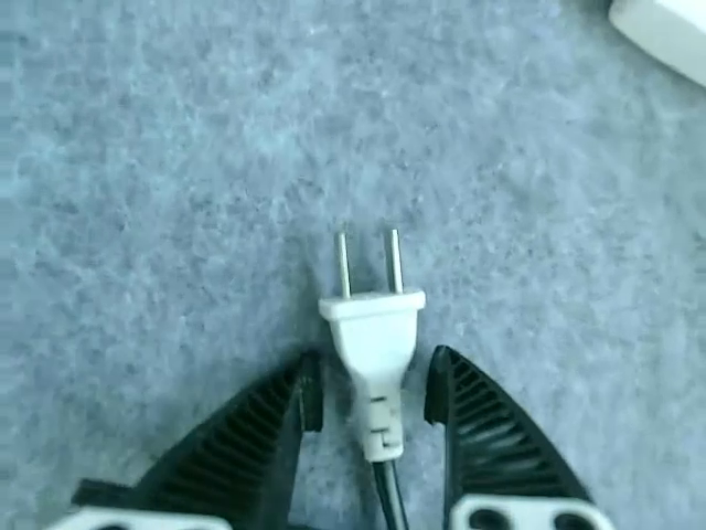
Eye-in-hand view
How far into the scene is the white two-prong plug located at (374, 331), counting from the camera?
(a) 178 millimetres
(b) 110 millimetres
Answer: b
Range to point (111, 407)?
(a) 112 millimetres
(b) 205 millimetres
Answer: a
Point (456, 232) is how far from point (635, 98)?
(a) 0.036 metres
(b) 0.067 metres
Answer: b
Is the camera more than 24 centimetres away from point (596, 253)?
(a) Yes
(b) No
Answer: b
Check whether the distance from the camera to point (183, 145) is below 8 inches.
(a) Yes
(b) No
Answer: a
